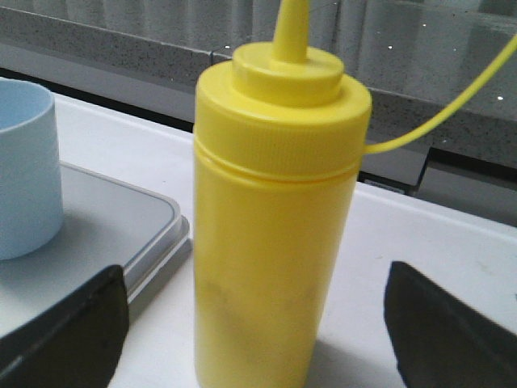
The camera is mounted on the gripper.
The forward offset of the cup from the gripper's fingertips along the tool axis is nine centimetres.
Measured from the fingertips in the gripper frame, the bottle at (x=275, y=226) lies zero centimetres right, one centimetre up and two centimetres forward.
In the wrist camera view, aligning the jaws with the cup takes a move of twelve centimetres left and one centimetre up.
